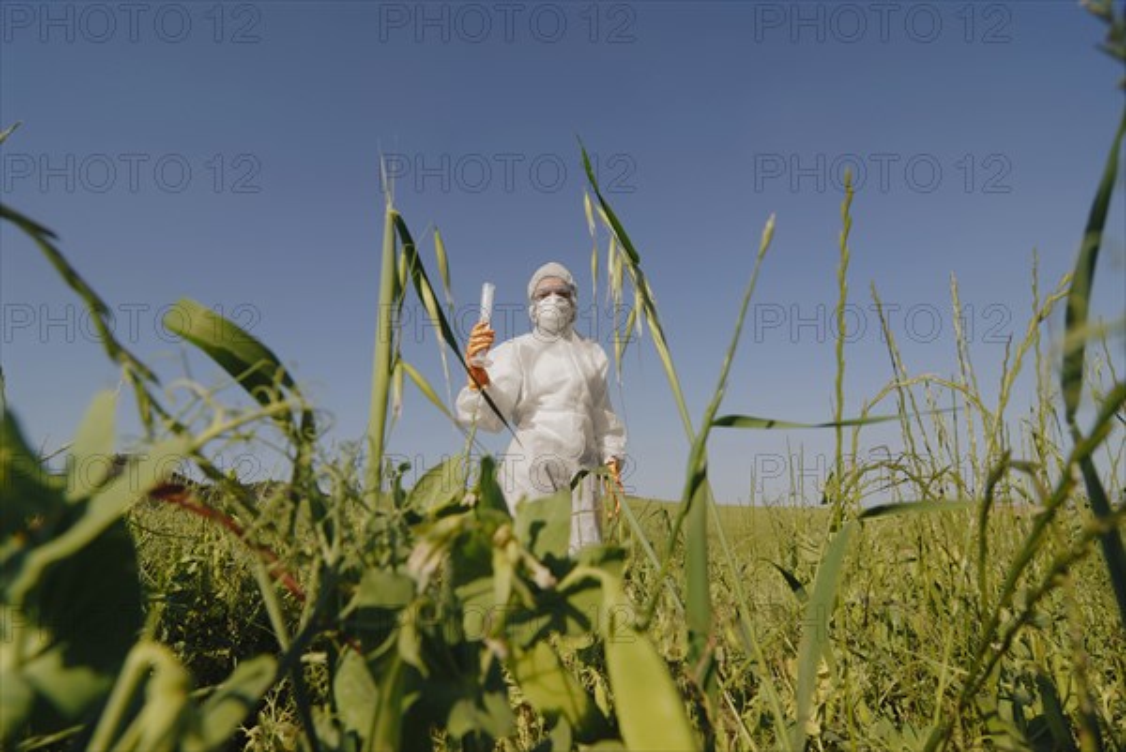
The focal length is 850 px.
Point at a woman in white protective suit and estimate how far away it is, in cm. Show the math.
Position in the image: (548, 406)
Endpoints: (533, 274), (575, 548)
Size in pixels = sqrt((575 - 533)**2 + (548 - 274)**2) = 277 px
Physical size ~ 113.7 cm
Depth = focal length * physical size / size in pixels = 850 * 113.7 / 277 = 348.9 cm
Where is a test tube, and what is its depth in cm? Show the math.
Position in the image: (485, 317)
Endpoints: (481, 366), (488, 282)
Size in pixels = sqrt((488 - 481)**2 + (366 - 282)**2) = 84 px
Physical size ~ 32.3 cm
Depth = focal length * physical size / size in pixels = 850 * 32.3 / 84 = 326.8 cm
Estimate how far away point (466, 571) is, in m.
0.88
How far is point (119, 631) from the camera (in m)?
0.85
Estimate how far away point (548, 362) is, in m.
3.57
